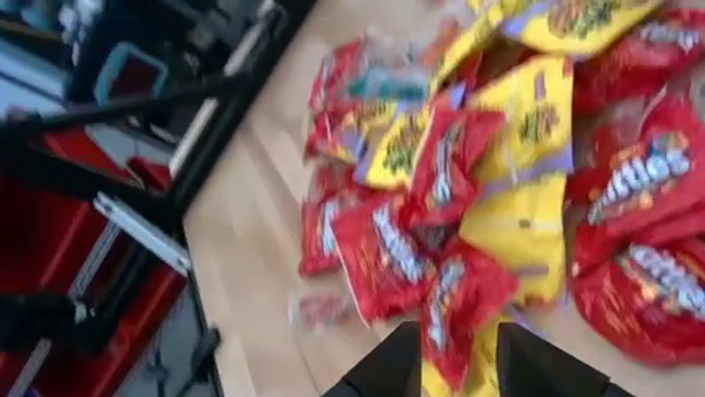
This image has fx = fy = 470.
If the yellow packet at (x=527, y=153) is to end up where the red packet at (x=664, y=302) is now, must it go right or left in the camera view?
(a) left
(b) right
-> b
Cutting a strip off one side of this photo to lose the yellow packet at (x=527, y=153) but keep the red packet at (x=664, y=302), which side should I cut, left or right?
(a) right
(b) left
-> b
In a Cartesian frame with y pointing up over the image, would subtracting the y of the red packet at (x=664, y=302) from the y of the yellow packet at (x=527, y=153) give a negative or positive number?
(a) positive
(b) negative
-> a
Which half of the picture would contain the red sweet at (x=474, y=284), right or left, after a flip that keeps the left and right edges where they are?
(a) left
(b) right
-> b
